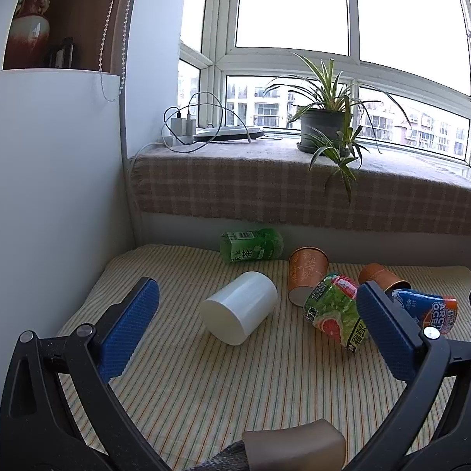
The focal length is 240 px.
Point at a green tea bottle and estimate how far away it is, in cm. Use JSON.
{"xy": [251, 246], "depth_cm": 44.3}
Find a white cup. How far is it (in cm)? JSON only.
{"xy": [241, 308], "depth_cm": 26.9}
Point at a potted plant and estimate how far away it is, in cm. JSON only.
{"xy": [326, 124], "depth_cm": 52.7}
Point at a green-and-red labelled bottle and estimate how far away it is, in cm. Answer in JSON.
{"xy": [336, 313], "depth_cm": 26.3}
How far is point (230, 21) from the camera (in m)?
0.905
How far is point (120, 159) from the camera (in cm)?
47.2
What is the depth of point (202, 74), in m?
0.995
